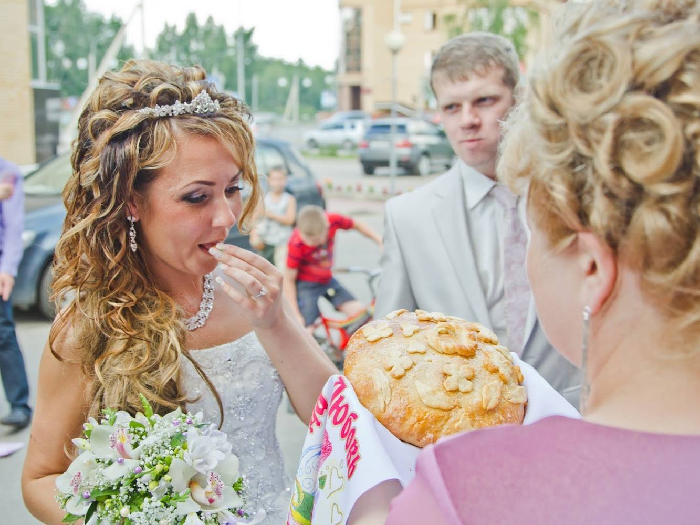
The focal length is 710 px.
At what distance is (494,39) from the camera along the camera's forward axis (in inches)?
116

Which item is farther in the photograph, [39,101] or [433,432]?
[39,101]

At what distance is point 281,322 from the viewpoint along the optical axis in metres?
2.08

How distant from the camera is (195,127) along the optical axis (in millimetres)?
2079

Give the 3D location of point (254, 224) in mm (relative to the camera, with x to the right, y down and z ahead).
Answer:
(-372, -148, 2747)

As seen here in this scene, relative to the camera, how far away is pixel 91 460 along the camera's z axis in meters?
1.64

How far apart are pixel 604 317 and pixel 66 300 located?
6.26 feet

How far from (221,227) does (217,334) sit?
42 centimetres

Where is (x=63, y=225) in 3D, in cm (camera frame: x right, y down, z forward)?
(-90, -12, 222)

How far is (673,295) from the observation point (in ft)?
3.01

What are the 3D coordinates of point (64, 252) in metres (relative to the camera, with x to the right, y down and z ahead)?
(-0.87, -0.03, 2.14)

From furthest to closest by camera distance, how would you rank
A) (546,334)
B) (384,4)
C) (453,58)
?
(384,4) → (453,58) → (546,334)

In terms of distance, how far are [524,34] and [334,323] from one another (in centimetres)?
2422

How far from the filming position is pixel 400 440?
4.83ft

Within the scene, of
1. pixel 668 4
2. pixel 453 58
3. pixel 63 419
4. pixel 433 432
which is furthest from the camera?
pixel 453 58

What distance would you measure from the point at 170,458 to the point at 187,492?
86 mm

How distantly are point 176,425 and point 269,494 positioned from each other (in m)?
0.65

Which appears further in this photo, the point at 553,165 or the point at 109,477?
the point at 109,477

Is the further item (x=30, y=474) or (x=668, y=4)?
(x=30, y=474)

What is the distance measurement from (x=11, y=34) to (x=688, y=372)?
16977 millimetres

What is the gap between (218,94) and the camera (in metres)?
2.25

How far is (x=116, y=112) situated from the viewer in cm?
207

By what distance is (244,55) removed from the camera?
67150 mm
